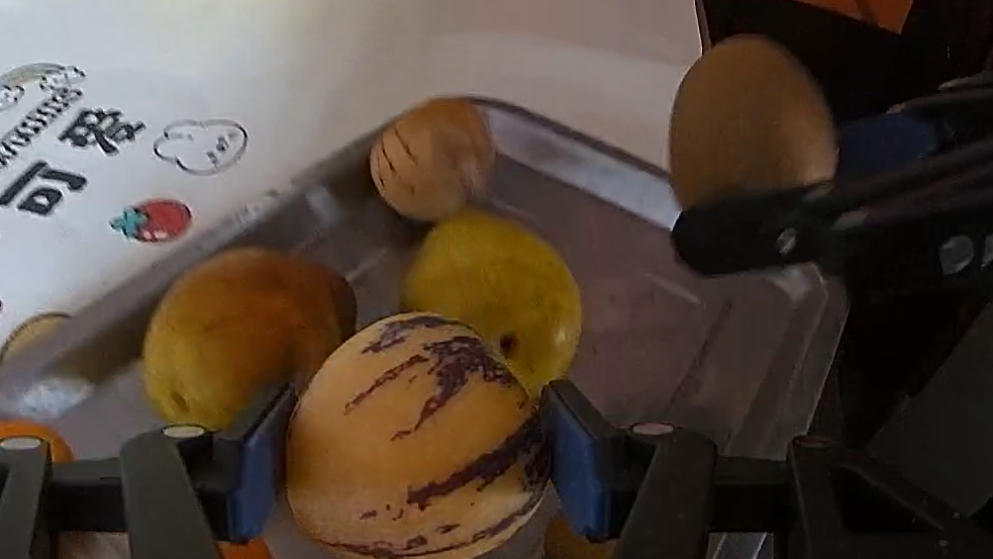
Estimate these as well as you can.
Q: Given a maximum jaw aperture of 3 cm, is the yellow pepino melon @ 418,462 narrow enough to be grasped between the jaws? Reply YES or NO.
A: NO
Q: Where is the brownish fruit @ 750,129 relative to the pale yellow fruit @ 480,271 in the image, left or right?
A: right
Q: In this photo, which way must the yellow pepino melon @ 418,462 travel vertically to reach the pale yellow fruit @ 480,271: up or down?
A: up
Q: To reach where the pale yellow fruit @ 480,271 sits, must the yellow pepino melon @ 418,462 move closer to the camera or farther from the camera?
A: farther
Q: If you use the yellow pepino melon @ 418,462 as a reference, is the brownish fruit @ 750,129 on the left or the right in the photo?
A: right
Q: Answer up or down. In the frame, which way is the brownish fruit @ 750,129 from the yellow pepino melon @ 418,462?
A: up
